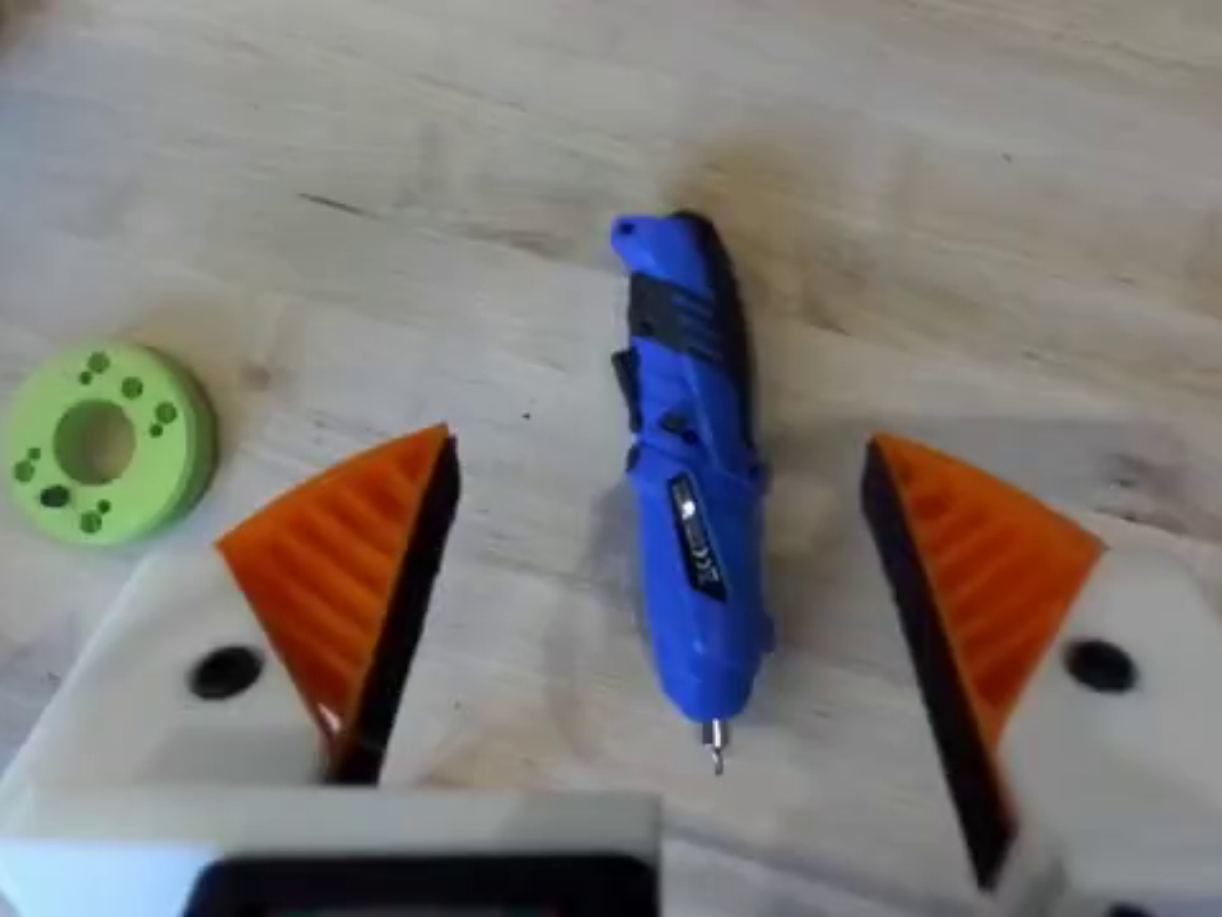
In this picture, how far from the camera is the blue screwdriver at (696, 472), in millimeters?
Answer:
360 mm.
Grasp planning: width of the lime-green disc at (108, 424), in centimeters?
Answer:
9.0 cm.
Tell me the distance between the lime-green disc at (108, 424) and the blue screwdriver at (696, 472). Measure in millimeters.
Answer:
268 mm.
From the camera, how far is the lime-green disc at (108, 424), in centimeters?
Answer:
41.9 cm.
